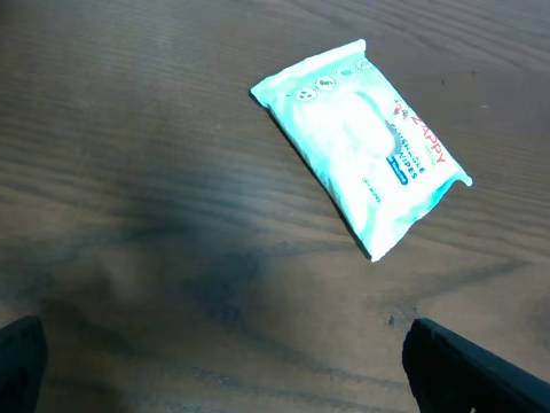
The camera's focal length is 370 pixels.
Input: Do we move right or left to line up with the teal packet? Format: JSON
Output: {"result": "right"}
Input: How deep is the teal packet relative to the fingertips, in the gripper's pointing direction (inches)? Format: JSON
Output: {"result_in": 4.9}
